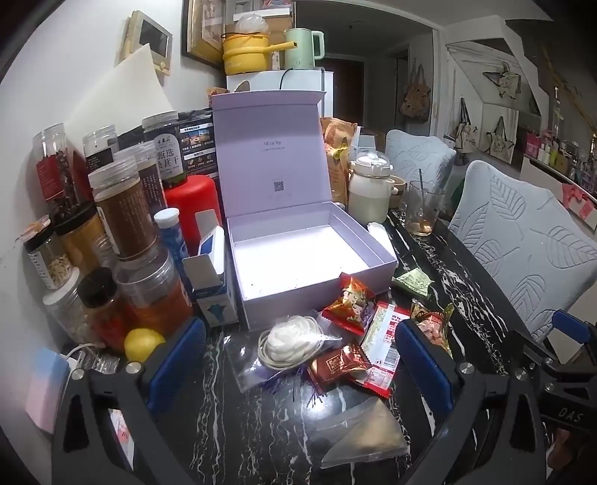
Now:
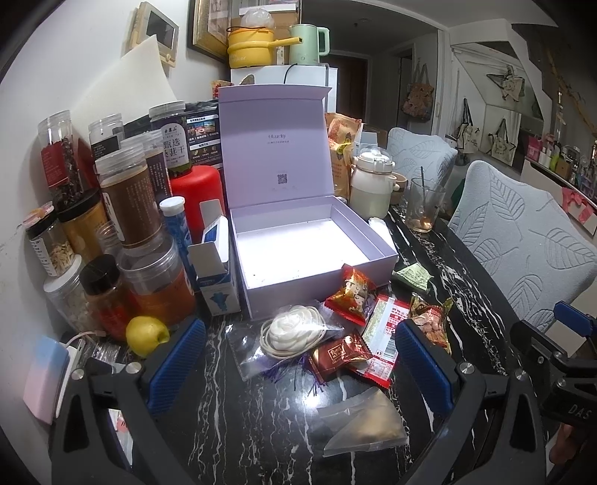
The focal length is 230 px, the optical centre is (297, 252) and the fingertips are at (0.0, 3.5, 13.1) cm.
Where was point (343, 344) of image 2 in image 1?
[342, 354]
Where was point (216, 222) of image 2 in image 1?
[212, 233]
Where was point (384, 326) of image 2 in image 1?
[383, 334]
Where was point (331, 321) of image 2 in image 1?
[329, 331]
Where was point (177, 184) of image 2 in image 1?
[171, 195]
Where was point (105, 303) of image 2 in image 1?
[103, 316]
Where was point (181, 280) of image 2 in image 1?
[177, 292]
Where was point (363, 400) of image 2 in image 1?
[362, 411]
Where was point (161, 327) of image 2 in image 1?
[159, 339]
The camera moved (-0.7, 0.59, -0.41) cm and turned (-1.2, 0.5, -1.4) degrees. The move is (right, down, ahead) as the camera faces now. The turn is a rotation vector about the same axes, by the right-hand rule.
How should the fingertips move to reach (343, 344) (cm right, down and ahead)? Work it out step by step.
Match in image 1: (342, 354)
Lens distortion: small
Without the rotation = (342, 354) rotated by (1.2, -0.5, 1.4) degrees = (337, 349)
Disparity in x = 337 - 343 = -6 px, too small to triangulate
Depth: about 23.9 cm
Right of the camera: about 5.2 cm
Down from the camera: about 10.3 cm
From the fingertips = (right, down, depth) - fingertips = (5.2, 10.3, 23.9) - (0.0, 3.5, 13.1) = (5.2, 6.8, 10.8) cm
Is that point where the fingertips would close? no
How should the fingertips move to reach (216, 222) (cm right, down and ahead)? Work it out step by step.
Match in image 1: (212, 233)
Lens distortion: small
Without the rotation = (212, 233) rotated by (1.2, -0.5, 1.4) degrees = (210, 226)
Disparity in x = 210 - 216 = -6 px, too small to triangulate
Depth: about 31.9 cm
Right of the camera: about -11.8 cm
Down from the camera: about -4.3 cm
From the fingertips = (right, down, depth) - fingertips = (-11.8, -4.3, 31.9) - (0.0, 3.5, 13.1) = (-11.8, -7.8, 18.8) cm
Is that point where the fingertips would close? no
